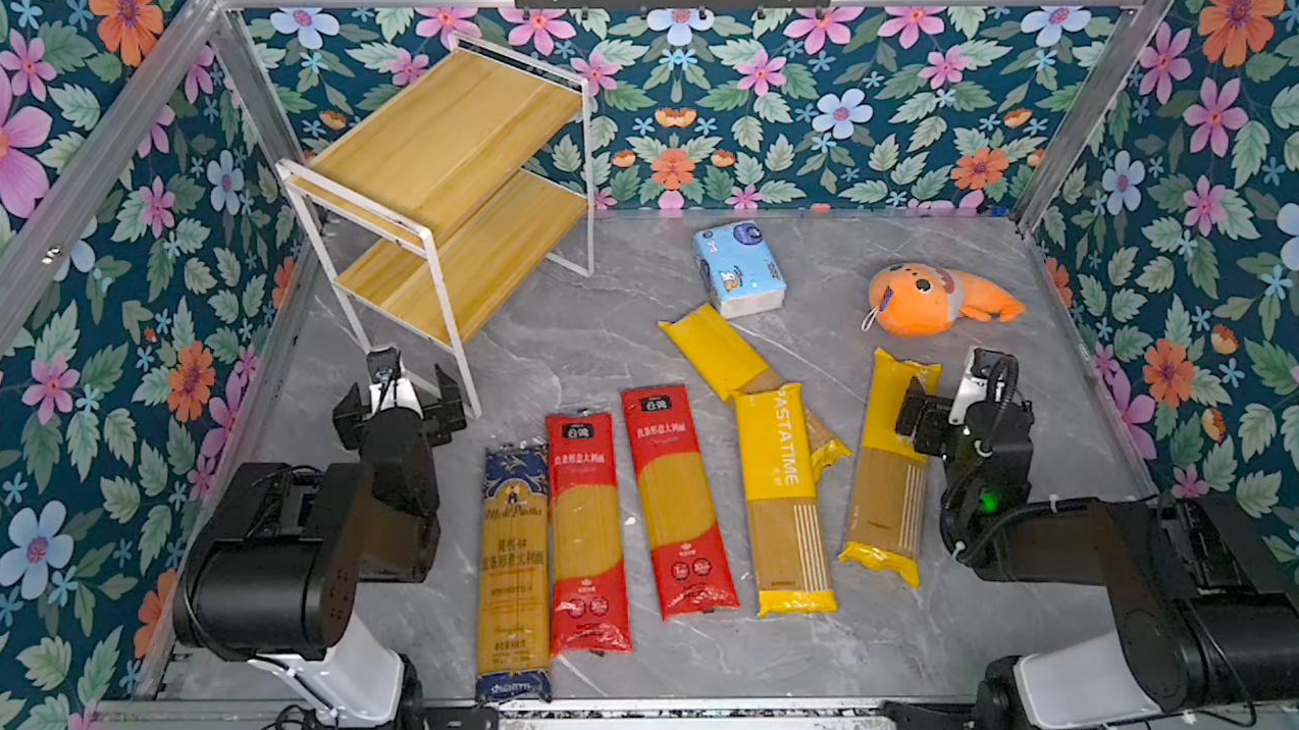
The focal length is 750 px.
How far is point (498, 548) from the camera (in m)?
0.869
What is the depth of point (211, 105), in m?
1.004
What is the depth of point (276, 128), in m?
1.116
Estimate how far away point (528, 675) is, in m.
0.779
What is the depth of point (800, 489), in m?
0.906
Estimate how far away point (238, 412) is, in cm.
106.0
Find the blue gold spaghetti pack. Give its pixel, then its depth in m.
(517, 593), 0.835 m
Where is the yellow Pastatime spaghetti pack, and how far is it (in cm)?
(775, 424), 94.6 cm
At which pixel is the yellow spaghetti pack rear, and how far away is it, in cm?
(734, 366), 102.7 cm
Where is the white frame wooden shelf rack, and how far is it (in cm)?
(469, 176), 81.5 cm
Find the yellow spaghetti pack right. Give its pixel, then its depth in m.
(887, 515), 0.889 m
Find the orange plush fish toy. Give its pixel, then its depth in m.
(912, 298), 1.015 m
